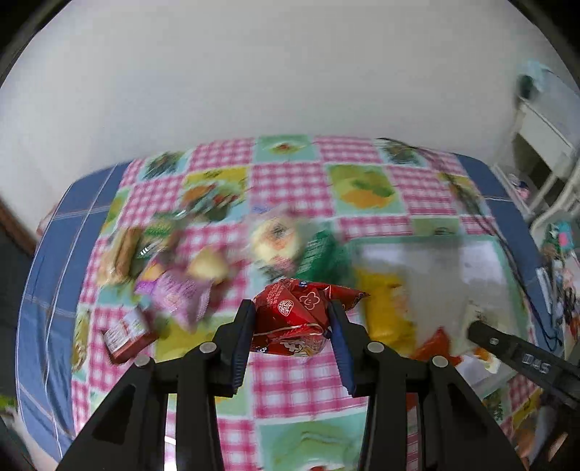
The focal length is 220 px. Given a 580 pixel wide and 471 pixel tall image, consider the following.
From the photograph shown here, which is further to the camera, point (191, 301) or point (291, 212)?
point (291, 212)

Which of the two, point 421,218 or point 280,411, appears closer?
point 280,411

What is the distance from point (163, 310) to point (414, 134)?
0.595 meters

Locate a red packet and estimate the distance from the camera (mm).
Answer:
(297, 315), 98 mm

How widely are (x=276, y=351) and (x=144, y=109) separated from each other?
50.2 cm

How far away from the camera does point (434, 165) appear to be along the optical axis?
38.9 cm

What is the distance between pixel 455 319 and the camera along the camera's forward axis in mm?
224

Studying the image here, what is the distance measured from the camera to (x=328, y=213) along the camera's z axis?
311 mm

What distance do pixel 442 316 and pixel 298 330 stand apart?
0.241m

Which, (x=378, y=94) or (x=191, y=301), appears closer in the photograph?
(x=191, y=301)

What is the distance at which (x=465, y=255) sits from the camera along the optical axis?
27.4 cm

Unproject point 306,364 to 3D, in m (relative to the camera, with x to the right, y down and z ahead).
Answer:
(0.018, 0.121, 0.211)

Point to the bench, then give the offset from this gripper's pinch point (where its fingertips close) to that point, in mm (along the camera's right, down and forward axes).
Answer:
(290, 391), offset (2, 112, 65)

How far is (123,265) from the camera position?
0.238 metres

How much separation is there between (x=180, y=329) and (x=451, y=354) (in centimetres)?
32.7

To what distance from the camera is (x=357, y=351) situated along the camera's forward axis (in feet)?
0.258

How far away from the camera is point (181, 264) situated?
0.891ft

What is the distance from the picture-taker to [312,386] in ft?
0.650

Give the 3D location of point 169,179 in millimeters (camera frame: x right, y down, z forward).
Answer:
(-220, -129, 354)
